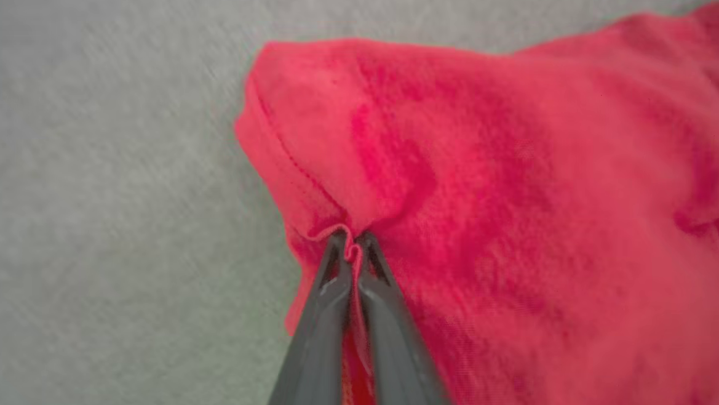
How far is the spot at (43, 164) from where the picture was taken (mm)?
129 millimetres.
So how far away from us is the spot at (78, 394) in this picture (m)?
0.131 metres.
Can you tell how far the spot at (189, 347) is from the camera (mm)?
134 millimetres.
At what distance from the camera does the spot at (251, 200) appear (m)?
0.134 metres.
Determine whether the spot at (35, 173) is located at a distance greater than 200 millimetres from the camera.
No.
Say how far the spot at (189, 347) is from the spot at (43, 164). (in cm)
10.6 centimetres.
